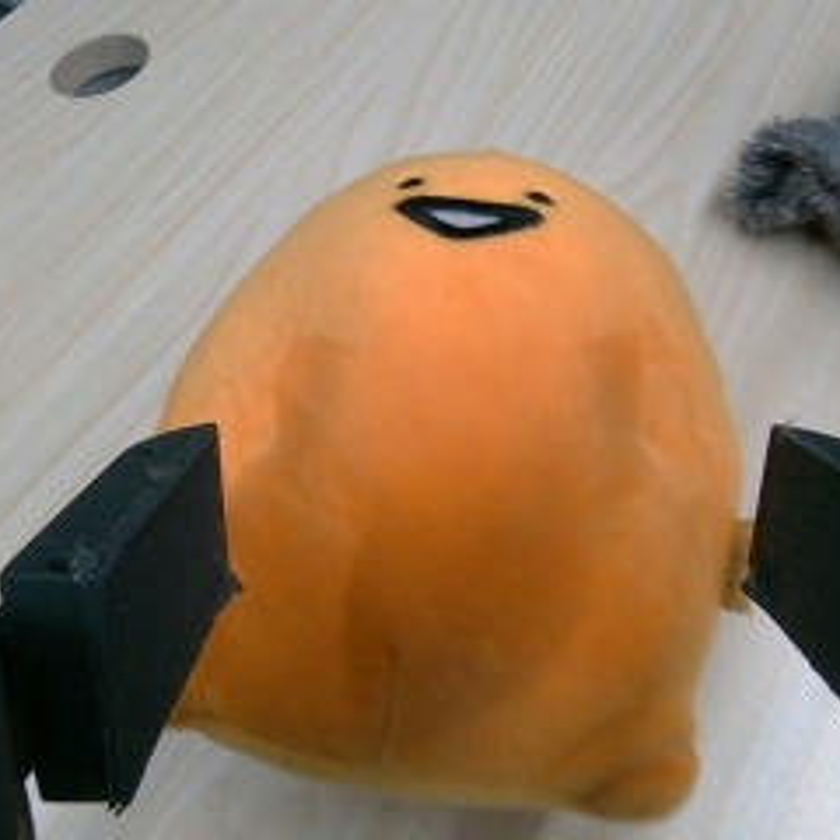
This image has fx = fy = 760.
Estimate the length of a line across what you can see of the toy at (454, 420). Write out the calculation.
True size ≈ 13.1 cm
Endpoints: (417, 797), (481, 153)
Apparent size = sqrt((481 - 417)^2 + (797 - 153)^2) = 647 px
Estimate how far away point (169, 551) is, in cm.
8.2
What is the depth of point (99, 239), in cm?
30.5
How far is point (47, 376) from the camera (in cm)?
27.2
